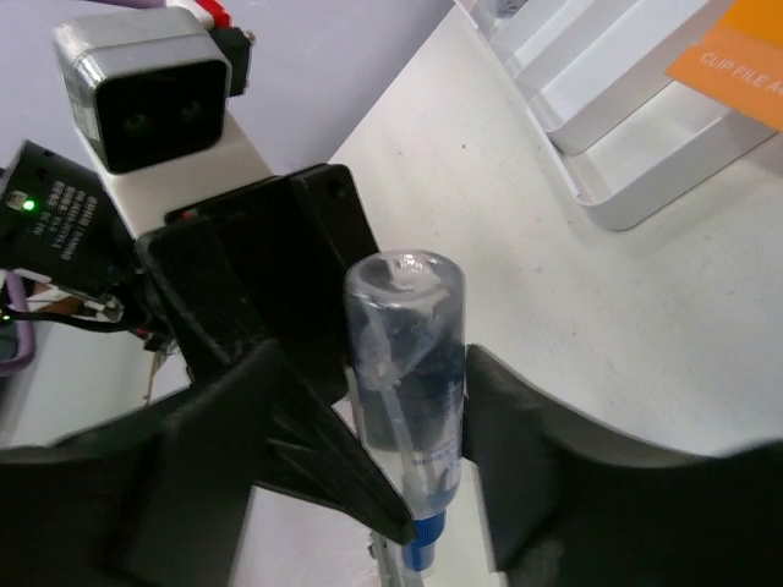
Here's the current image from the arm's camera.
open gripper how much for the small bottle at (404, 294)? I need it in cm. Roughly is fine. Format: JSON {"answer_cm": 3}
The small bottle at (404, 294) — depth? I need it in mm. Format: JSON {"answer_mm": 132}
